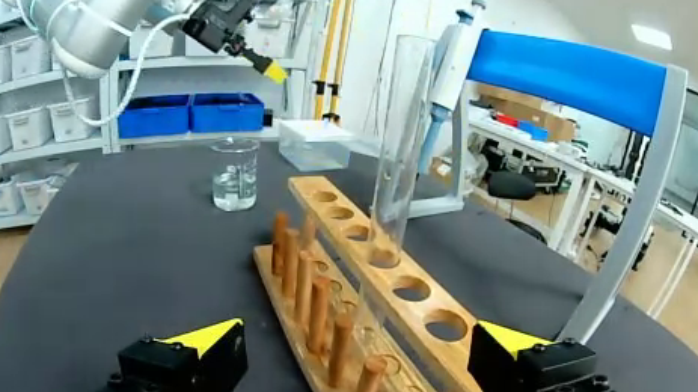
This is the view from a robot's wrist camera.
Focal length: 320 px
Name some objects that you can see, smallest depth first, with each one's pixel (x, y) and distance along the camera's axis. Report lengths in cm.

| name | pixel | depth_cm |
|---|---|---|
| glass beaker | [234, 178] | 37.2 |
| clear plastic box | [308, 145] | 54.1 |
| white storage bin | [162, 45] | 123.2 |
| blue plastic bin | [162, 115] | 137.0 |
| white storage bin | [267, 36] | 147.8 |
| blue plastic bin | [210, 112] | 149.4 |

